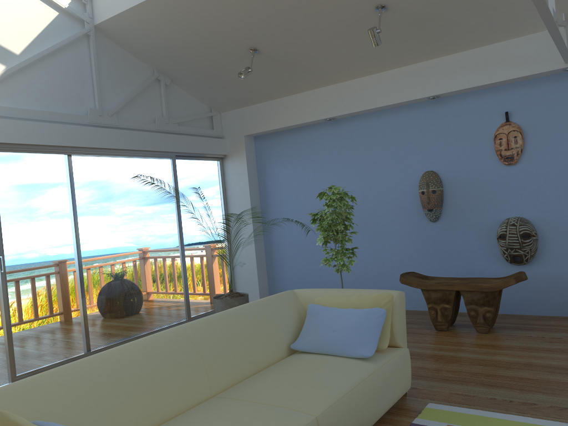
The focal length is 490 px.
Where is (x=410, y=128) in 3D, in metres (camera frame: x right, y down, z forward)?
(1.34, -0.89, 5.22)

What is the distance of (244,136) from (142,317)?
2.54 m

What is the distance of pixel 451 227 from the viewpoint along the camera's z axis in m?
5.04

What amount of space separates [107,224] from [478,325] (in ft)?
11.9

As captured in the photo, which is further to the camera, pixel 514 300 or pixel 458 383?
pixel 514 300

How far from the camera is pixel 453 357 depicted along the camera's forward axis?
3.68 meters

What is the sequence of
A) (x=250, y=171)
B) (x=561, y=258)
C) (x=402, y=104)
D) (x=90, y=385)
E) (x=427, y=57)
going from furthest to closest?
(x=250, y=171), (x=402, y=104), (x=427, y=57), (x=561, y=258), (x=90, y=385)

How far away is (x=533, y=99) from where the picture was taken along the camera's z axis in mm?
4536

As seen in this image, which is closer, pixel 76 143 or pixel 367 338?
pixel 367 338

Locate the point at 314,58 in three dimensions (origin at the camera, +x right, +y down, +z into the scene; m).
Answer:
(0.31, -1.59, 5.06)

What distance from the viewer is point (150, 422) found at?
2.15 m

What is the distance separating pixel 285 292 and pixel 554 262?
2.72 meters

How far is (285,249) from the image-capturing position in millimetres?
6237

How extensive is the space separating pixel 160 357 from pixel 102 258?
9.27 ft

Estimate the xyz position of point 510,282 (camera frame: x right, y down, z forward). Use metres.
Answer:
(1.85, 0.57, 4.03)

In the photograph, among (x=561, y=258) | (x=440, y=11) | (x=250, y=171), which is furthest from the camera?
(x=250, y=171)

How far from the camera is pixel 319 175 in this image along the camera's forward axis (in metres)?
5.89

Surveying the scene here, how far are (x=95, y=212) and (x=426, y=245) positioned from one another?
3.39 meters

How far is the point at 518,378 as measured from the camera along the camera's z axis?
3162 mm

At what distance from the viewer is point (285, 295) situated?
3.35 m

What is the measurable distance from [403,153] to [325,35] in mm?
1501

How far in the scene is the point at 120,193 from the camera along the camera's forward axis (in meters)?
5.10

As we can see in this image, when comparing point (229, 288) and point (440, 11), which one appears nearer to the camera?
point (440, 11)
